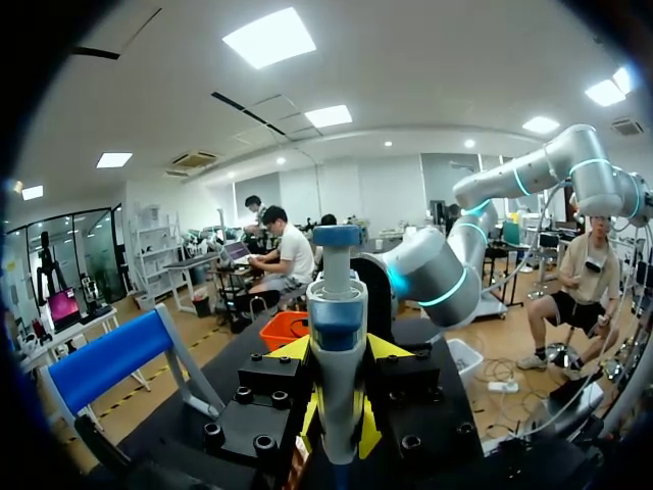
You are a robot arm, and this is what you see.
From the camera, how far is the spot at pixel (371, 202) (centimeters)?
512.0 centimeters

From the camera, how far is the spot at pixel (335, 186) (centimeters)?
519.3 centimeters

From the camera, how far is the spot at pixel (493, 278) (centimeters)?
272.4 centimeters

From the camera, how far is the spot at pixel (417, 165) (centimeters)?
477.3 centimeters

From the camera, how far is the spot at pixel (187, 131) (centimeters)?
207.8 centimeters

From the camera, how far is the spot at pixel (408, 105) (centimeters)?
240.2 centimeters

